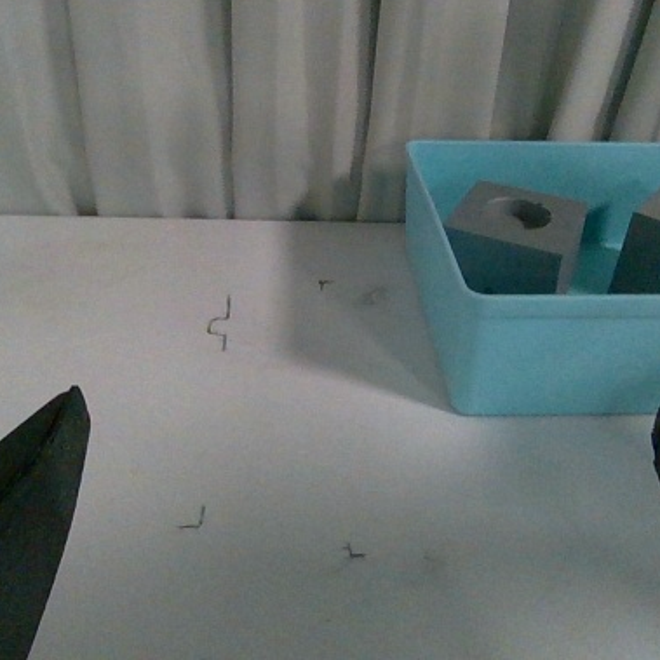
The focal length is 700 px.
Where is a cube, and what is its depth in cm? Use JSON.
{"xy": [512, 237], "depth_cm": 49.2}
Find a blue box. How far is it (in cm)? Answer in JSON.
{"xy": [585, 350], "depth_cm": 42.2}
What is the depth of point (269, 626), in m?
0.34
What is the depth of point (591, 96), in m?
0.61
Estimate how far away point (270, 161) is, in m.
0.64
